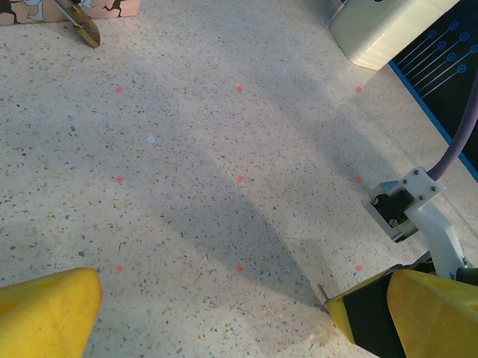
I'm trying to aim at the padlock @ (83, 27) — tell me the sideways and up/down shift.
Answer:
left 15.0 cm, then up 7.7 cm
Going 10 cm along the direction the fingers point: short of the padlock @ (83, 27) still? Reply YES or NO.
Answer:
YES
